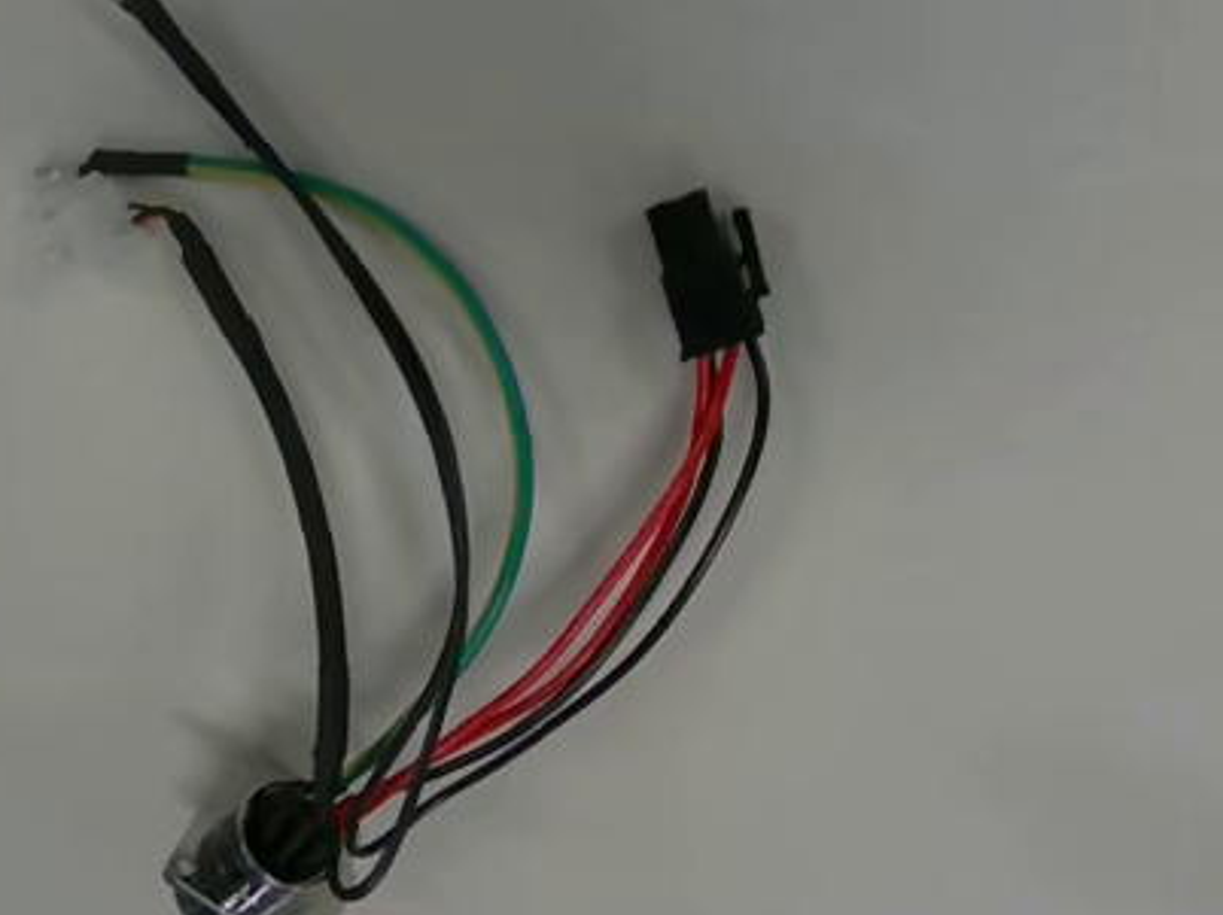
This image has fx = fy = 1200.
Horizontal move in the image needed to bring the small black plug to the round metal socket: left.
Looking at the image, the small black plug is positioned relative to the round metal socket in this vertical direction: up.
